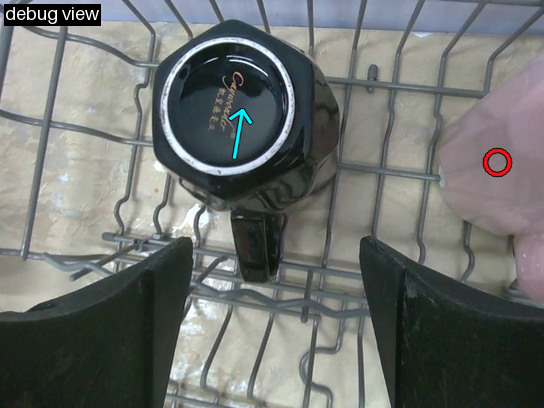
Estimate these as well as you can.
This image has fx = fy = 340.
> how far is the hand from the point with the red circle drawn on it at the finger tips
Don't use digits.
eleven centimetres
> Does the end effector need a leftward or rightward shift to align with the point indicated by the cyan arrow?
left
